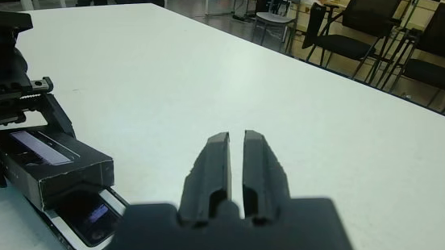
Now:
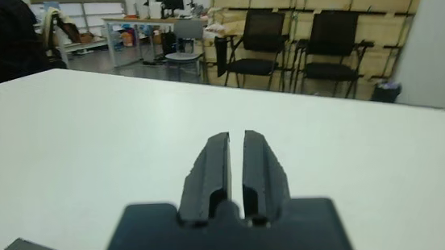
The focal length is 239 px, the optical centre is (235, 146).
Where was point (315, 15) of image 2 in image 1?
[440, 5]
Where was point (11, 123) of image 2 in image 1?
[104, 47]
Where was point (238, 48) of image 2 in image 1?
[335, 22]
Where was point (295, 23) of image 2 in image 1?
[412, 9]
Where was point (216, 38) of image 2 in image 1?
[314, 5]
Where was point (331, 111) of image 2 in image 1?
[419, 124]
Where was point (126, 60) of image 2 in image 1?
[218, 10]
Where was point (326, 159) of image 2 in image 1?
[390, 176]
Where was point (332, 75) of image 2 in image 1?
[436, 80]
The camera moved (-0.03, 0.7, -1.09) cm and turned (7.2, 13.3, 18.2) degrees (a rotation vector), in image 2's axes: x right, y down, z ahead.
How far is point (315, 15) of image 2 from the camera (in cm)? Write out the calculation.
Same point in image 1: (440, 5)
Lens distortion: too large to triangulate
Estimated depth ≈ 197.8 cm
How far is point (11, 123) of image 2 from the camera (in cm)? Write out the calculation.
Same point in image 1: (104, 47)
Lens distortion: small
Corrected for the turn = (104, 47) rotated by (-7.2, -13.3, -18.2) degrees = (2, 127)
Disparity in x = 2 - 11 = -9 px, too small to triangulate
Estimated depth ≈ 42.8 cm
